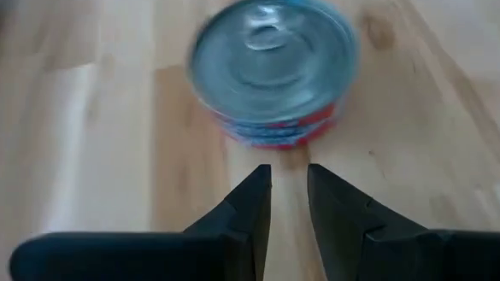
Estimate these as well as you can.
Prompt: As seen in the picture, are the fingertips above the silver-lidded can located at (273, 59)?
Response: No

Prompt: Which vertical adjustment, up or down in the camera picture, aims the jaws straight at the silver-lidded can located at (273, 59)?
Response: Up

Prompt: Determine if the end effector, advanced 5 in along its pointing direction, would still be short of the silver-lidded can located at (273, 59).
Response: No

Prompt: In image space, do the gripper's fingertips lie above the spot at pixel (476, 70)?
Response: No

